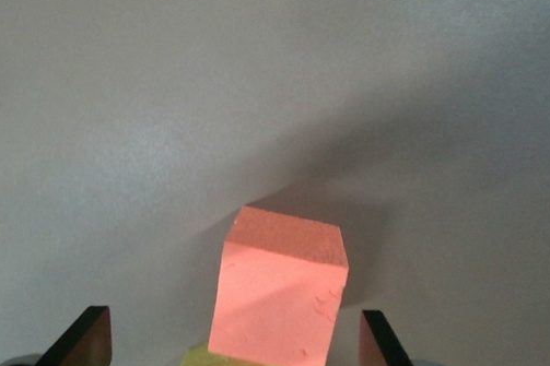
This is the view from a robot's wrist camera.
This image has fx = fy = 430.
Checking: how far is the orange-red cube at (x=275, y=305) from my camera right now? I need it in centimetres.
20.5
Hey, how wide's the orange-red cube at (x=275, y=305)? I need it in centimetres.
6.0
